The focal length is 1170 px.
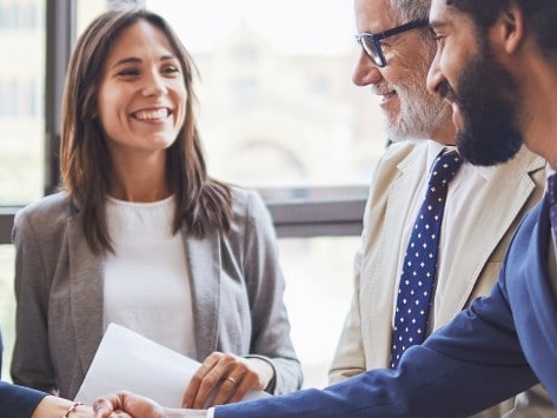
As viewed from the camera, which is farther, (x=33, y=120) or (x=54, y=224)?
(x=33, y=120)

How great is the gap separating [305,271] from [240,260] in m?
0.80

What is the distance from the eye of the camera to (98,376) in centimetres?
206

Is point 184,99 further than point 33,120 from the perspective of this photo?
No

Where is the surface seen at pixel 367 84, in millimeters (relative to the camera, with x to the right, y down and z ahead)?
(165, -230, 2147)

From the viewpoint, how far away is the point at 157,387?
2.09m

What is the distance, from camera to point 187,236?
2389 millimetres

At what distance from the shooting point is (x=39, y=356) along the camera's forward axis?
2.36 meters

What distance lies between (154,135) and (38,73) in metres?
1.00

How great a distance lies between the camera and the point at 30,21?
3.25 m

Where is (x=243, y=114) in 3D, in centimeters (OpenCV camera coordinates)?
(-10, -26, 326)

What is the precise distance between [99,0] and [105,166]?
36.3 inches

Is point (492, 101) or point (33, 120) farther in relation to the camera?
point (33, 120)

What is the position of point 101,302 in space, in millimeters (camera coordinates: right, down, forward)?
(-348, 183, 2311)

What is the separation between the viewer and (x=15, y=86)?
3.28m

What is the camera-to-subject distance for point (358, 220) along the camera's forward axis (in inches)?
124

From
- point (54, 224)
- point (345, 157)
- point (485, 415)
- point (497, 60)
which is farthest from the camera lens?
point (345, 157)

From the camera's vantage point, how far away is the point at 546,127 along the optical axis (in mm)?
1304

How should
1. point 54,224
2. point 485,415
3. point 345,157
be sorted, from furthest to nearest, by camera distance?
point 345,157 → point 54,224 → point 485,415

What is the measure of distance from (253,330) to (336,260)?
2.60 feet

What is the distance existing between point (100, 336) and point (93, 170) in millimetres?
363

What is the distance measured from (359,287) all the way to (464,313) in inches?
15.6

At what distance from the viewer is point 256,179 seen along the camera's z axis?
3.25m
